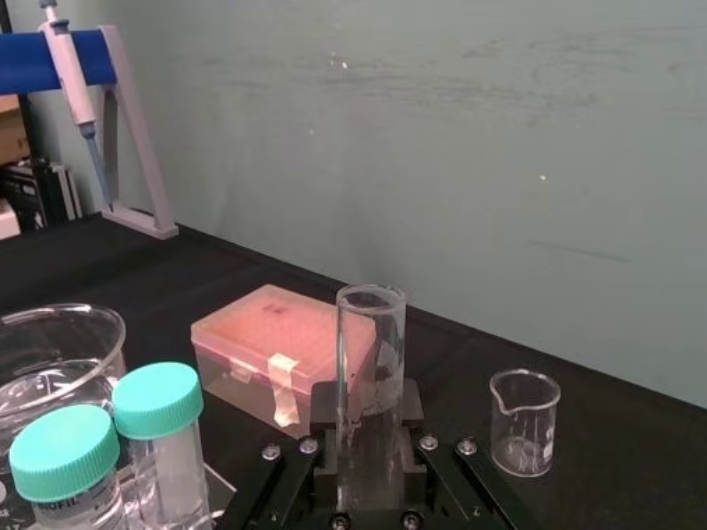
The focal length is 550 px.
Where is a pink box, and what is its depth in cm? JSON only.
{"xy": [265, 347], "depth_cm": 36.7}
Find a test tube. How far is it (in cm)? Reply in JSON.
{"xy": [156, 398], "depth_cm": 21.1}
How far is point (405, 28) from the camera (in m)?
0.76
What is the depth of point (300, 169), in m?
0.99
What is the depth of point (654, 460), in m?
0.32
